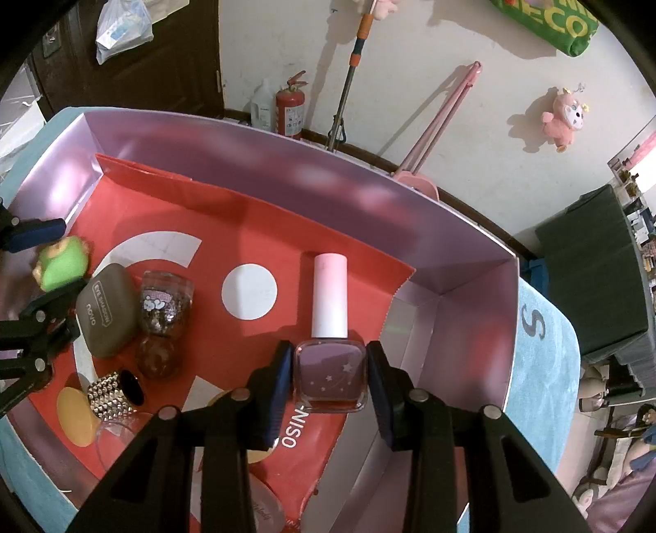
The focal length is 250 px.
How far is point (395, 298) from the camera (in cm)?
15.0
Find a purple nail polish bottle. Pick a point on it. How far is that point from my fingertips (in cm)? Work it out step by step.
Where the fingertips would meet: at (330, 353), depth ≈ 12.9 cm
Purple nail polish bottle: at (329, 363), depth ≈ 10.8 cm
Ahead = object depth - fingertip depth = 10.8 - 12.9 = -2.1 cm
Right of the fingertips ≈ -0.1 cm
Down from the fingertips ≈ -0.1 cm
Distance = √(ahead² + right² + down²) = √((-2.1)² + (-0.1)² + (-0.1)²) = 2.1 cm
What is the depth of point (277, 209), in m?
0.121
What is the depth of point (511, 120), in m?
0.601
